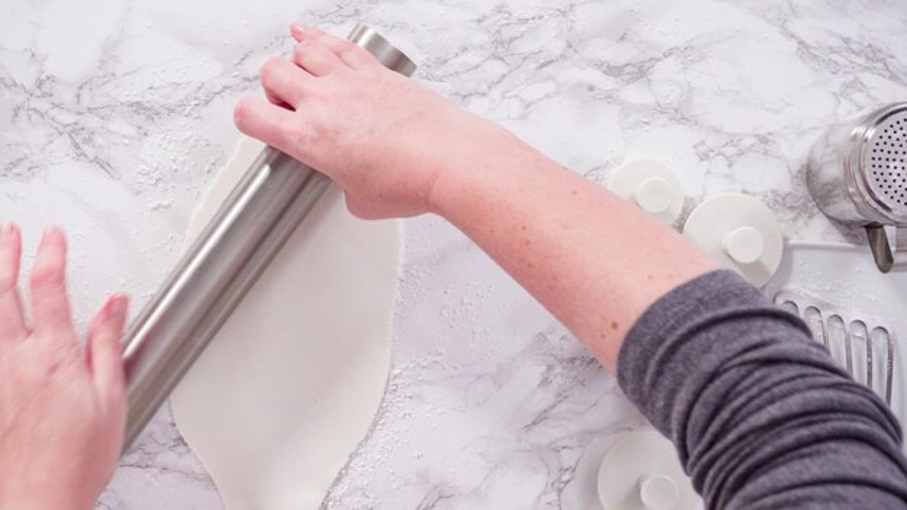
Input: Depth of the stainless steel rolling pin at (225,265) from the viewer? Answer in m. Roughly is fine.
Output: I'd say 0.81 m.
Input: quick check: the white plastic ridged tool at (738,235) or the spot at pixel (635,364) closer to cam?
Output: It's the spot at pixel (635,364).
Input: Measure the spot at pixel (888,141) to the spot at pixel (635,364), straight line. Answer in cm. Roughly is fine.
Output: Looks like 36 cm.
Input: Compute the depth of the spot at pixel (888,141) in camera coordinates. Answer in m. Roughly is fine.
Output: Roughly 0.88 m.
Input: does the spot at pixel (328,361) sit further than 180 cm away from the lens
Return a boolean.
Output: false
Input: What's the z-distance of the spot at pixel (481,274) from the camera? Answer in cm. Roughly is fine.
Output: The camera is 91 cm from the spot at pixel (481,274).
